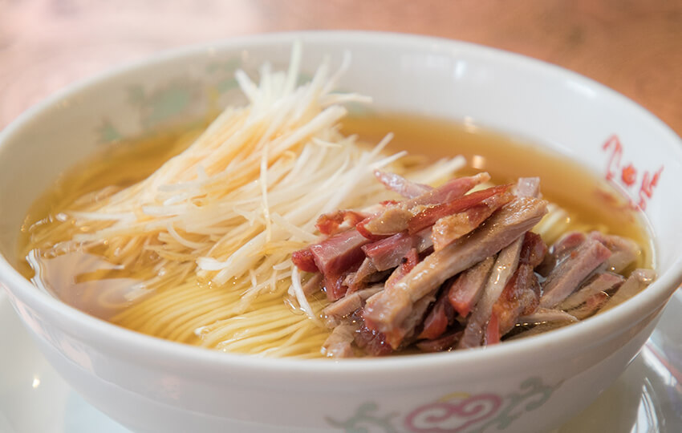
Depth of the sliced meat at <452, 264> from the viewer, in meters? 0.241m.
